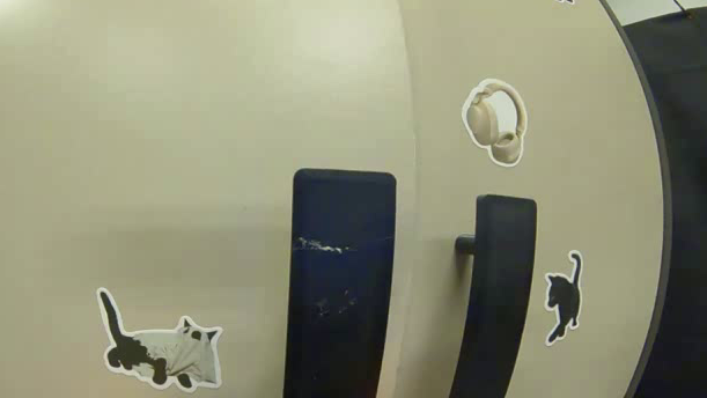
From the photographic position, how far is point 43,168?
0.121m

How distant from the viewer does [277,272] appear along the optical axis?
14.2cm

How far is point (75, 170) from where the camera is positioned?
125 mm

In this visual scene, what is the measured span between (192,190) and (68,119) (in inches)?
2.88

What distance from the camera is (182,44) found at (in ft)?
0.477

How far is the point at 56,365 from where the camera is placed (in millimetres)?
108

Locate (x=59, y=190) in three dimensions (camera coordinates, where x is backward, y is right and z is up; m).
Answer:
(-0.121, -0.123, 0.009)

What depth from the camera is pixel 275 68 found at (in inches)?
6.10

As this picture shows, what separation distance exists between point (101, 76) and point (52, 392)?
175 mm

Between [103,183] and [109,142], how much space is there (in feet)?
0.068

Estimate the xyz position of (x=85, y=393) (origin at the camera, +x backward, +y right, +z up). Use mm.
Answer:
(-110, -115, -99)

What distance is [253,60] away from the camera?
6.02 inches

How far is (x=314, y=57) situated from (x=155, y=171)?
9.2cm

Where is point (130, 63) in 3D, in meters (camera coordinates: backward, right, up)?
(-0.138, -0.096, 0.076)

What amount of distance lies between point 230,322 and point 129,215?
6.6 centimetres

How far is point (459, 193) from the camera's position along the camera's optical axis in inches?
6.90

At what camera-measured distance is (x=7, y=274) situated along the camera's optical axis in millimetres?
108

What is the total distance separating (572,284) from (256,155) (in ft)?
0.642
